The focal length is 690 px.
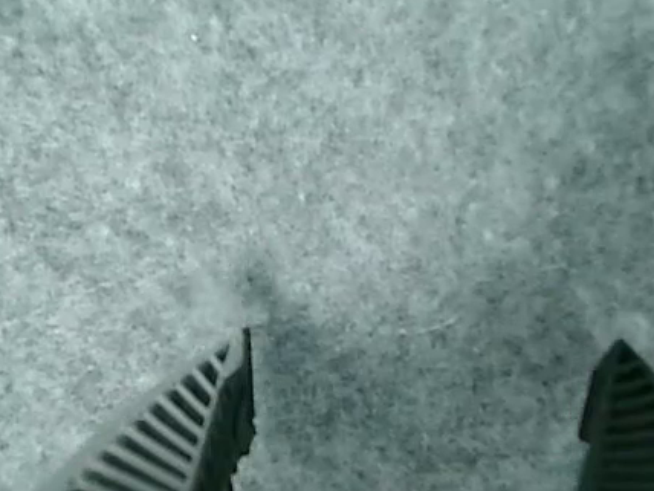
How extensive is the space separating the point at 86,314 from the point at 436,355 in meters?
0.07

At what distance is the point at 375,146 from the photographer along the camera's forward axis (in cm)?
12.4

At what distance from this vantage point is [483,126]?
4.90 inches

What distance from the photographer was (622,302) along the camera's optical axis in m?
0.13

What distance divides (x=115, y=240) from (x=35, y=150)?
20mm

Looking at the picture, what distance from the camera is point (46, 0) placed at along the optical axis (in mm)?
117

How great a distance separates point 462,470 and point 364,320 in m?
0.04

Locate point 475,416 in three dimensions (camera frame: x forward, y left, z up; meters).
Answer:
(0.135, -0.029, -0.034)

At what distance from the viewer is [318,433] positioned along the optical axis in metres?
0.13

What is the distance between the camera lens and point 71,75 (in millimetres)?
120

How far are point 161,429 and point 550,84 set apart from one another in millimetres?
87

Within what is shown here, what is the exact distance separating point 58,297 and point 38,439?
29 mm

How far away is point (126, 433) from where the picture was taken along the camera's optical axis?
0.10 metres

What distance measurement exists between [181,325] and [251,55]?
0.05 metres

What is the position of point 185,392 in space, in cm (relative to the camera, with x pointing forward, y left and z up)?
(10.7, 2.2, -2.3)

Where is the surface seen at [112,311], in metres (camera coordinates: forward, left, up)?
(0.128, 0.040, -0.012)

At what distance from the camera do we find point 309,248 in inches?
5.01

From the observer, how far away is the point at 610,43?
123mm
